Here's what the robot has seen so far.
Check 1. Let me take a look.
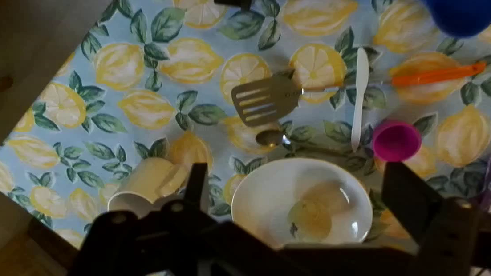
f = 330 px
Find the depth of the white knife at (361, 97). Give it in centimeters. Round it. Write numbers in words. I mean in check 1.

Forty-three centimetres.

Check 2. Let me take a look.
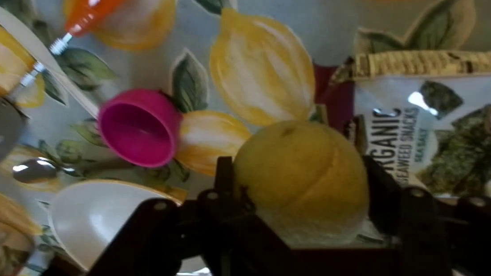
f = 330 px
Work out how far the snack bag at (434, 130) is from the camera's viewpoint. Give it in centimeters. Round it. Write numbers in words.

Twenty-one centimetres.

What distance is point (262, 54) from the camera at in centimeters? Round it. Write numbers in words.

Twenty-one centimetres.

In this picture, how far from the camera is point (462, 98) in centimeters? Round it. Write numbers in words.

Twenty centimetres.

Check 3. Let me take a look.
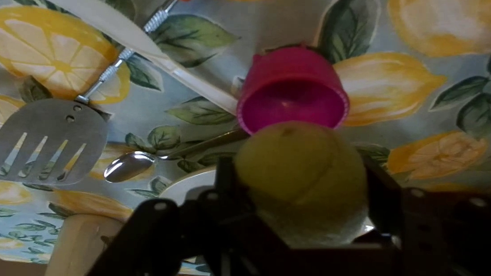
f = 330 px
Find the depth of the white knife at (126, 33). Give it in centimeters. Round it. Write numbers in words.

Sixteen centimetres.

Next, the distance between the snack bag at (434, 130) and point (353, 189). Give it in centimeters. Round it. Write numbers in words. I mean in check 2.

Eleven centimetres.

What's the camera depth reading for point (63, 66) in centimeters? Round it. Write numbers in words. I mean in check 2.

Twenty-five centimetres.

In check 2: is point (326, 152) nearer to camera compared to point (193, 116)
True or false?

True.

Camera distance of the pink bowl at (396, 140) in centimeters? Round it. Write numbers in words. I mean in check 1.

Forty-five centimetres.

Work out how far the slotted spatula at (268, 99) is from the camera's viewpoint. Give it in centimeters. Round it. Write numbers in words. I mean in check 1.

Forty-five centimetres.

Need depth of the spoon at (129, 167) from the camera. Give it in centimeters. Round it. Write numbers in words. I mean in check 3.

Twenty-seven centimetres.

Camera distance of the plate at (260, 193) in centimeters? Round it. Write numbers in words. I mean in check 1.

Fifty-three centimetres.

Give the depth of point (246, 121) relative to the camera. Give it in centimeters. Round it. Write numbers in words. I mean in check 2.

Twenty-four centimetres.

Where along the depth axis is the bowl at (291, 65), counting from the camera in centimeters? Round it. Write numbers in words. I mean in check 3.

Sixteen centimetres.

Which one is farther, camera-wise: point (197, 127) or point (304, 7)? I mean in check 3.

Point (197, 127).

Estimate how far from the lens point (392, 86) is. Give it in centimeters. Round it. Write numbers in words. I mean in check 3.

Twenty centimetres.

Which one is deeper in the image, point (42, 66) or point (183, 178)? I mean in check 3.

Point (183, 178).

